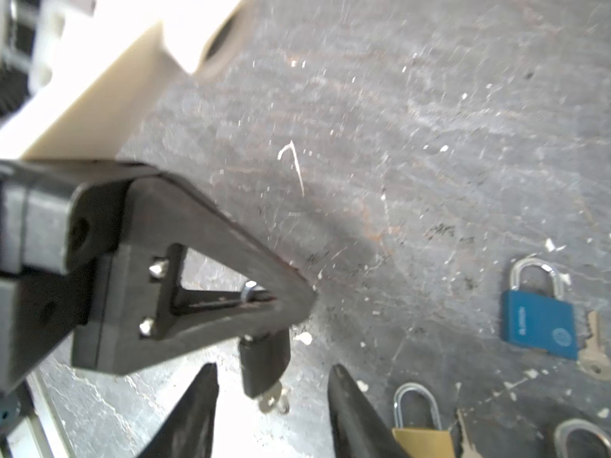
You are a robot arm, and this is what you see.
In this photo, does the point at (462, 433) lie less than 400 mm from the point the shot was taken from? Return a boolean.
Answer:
True
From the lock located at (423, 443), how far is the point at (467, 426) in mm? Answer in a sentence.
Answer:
The direct distance between the lock located at (423, 443) and the point at (467, 426) works out to 34 mm.
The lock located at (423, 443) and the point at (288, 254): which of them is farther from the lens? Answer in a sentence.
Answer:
Between the lock located at (423, 443) and the point at (288, 254), the more distant from the lens is the point at (288, 254).
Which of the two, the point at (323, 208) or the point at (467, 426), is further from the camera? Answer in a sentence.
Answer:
Between the point at (467, 426) and the point at (323, 208), the one that lies farther from the camera is the point at (323, 208).
